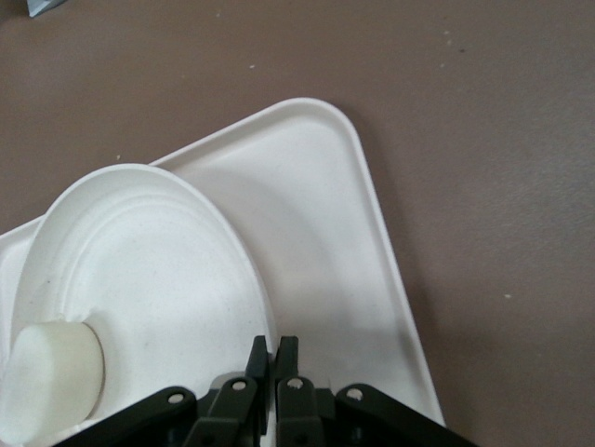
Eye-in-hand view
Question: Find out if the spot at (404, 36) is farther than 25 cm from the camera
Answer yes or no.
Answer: no

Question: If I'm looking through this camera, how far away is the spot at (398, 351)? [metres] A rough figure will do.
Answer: 0.16 m

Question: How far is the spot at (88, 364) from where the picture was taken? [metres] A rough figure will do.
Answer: 0.21 m

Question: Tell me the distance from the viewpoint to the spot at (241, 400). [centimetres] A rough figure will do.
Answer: 11 cm

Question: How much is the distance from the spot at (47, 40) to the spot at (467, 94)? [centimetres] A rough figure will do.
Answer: 32 cm

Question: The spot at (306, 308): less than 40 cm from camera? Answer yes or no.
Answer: yes

